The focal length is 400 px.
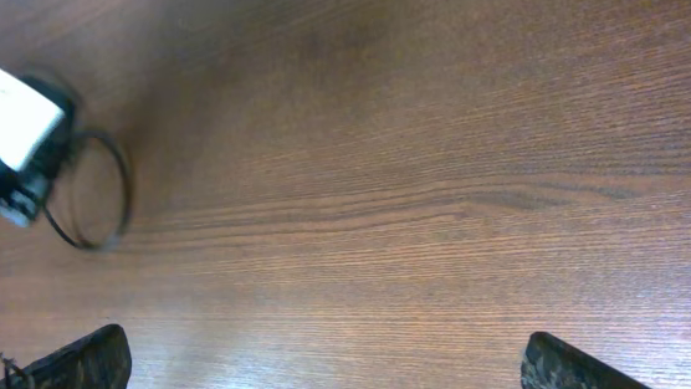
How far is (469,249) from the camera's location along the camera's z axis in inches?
11.35

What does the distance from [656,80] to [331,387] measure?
1.023ft

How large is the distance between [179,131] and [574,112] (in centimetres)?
33.9

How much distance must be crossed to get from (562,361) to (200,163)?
1.179 ft

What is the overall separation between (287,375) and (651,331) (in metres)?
0.266

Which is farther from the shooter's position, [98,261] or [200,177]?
[98,261]

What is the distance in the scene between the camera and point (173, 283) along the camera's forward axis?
398 mm

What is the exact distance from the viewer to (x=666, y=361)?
0.800 feet

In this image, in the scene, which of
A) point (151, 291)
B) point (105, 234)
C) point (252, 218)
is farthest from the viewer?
point (105, 234)

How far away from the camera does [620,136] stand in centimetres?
25.4

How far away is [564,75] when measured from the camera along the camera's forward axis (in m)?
0.266

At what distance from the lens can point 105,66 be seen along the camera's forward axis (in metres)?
0.440

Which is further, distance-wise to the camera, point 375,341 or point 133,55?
point 133,55

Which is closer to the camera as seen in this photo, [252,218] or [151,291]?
[252,218]

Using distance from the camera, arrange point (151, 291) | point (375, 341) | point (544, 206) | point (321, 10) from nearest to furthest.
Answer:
1. point (544, 206)
2. point (375, 341)
3. point (321, 10)
4. point (151, 291)

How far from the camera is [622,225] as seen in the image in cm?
25.3

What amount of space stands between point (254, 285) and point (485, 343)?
197mm

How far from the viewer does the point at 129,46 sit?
0.424m

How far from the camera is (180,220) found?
0.394m

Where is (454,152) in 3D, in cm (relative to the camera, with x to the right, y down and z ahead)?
(7.7, -3.0, 29.3)

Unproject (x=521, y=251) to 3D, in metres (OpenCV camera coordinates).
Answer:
(0.118, 0.039, 0.275)

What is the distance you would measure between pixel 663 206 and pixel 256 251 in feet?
0.966

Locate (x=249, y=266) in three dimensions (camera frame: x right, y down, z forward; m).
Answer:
(-0.087, 0.065, 0.361)
